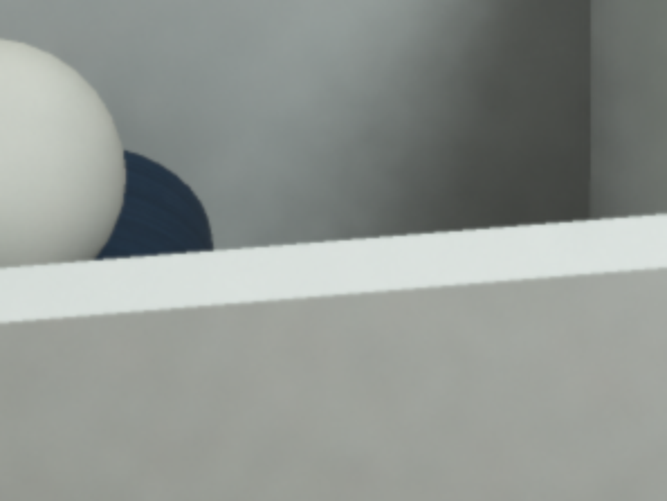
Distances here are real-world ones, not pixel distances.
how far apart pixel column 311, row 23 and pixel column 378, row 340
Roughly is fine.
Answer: 200 mm
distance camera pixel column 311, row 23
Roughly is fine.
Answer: 447 mm
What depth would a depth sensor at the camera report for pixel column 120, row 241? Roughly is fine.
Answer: 414 mm
